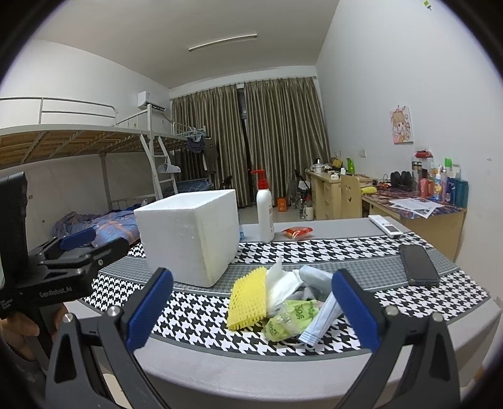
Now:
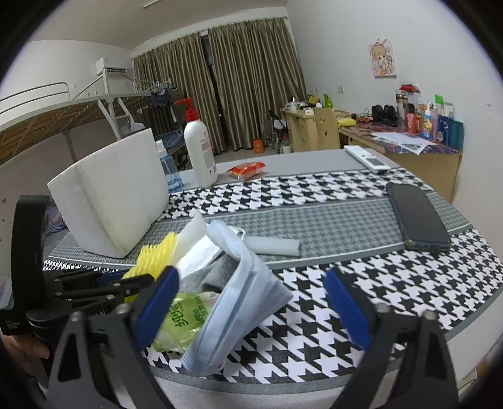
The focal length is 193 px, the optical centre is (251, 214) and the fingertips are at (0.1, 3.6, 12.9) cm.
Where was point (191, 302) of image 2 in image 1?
[307, 304]
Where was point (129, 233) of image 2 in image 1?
[217, 269]
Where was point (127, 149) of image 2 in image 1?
[224, 202]
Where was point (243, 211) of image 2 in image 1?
[303, 263]
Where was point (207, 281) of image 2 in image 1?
[307, 297]
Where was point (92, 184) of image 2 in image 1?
[203, 225]
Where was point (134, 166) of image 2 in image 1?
[224, 217]
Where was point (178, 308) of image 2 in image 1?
[300, 308]
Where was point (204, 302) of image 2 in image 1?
[313, 305]
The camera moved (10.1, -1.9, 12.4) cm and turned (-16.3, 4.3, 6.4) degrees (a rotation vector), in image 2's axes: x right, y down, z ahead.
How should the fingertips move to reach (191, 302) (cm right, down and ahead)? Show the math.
Same point in image 1: (307, 304)
Lens distortion: too large to triangulate
Depth by eye: about 11.6 cm
Right of the camera: about -4.1 cm
Down from the camera: about 5.9 cm
Offset = (right, down, depth) - fingertips = (-4.1, 5.9, 11.6) - (0.1, 3.6, 12.9) = (-4.2, 2.3, -1.3) cm
Would the fingertips close on that exact spot? no
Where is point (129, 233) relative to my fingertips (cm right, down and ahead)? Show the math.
Same point in image 1: (217, 269)
Lens distortion: too large to triangulate
Depth by eye: about 25.6 cm
Right of the camera: about -19.1 cm
Down from the camera: about 2.9 cm
Offset = (right, down, depth) - fingertips = (-19.1, 2.9, 25.6) - (0.1, 3.6, 12.9) = (-19.2, -0.7, 12.7) cm
Would the fingertips close on that exact spot? no
